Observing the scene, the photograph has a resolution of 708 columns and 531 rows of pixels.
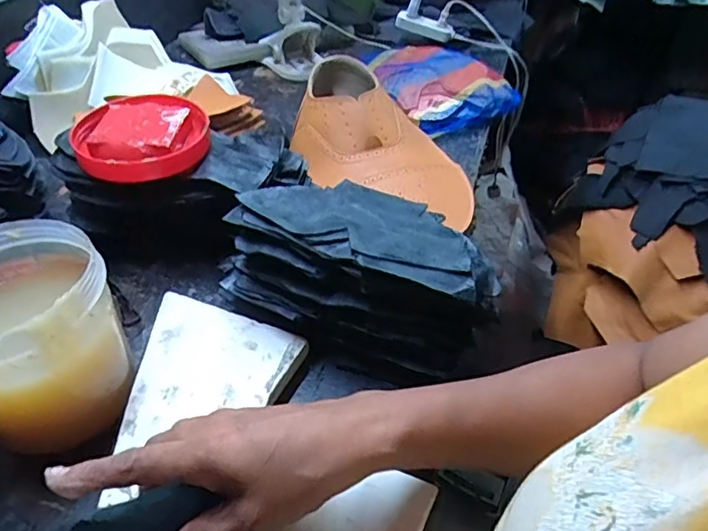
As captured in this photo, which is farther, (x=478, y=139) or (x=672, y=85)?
(x=672, y=85)

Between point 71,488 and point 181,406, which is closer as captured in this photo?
point 71,488

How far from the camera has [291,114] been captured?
0.816m

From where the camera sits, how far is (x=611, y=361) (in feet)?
1.137

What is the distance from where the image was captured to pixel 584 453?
0.225 meters

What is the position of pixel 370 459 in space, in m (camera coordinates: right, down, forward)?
(0.009, 0.101, 0.289)

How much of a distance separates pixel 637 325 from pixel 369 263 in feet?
2.334

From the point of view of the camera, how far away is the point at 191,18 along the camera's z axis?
1074 mm

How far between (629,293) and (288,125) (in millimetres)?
611

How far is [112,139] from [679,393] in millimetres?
471

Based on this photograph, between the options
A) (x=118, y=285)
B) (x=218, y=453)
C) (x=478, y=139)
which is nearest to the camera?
(x=218, y=453)

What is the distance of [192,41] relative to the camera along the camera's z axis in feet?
3.296

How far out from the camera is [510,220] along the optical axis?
1.263 m

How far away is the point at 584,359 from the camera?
1.173 ft

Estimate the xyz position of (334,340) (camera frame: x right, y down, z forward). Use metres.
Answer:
(-0.016, 0.060, 0.441)

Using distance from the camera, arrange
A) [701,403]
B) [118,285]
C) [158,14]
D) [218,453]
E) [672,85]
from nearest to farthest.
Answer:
[701,403] → [218,453] → [118,285] → [158,14] → [672,85]

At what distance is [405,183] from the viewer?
2.059 ft

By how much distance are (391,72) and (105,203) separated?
45.3cm

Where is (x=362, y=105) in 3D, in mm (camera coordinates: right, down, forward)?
(10, -191, 659)

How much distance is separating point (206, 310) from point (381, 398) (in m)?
0.226

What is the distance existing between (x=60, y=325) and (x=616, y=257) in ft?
2.773

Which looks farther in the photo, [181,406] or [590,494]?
[181,406]

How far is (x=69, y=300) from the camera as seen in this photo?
0.344m
